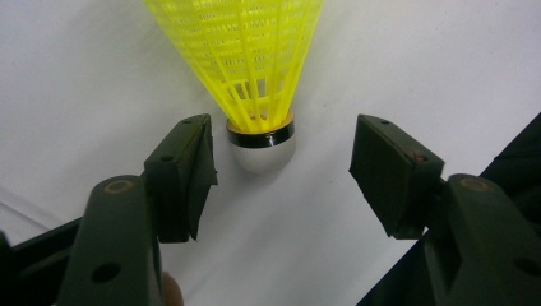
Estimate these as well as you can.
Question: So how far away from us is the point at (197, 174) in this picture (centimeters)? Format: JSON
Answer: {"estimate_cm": 8.6}

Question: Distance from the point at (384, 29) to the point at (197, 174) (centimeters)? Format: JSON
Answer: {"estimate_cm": 10.8}

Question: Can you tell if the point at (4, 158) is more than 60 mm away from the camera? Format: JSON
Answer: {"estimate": true}

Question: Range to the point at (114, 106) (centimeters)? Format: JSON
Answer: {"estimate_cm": 11.3}

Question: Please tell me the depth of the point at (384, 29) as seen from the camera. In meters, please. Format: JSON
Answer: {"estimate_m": 0.129}

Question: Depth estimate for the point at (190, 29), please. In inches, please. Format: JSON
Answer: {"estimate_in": 3.1}

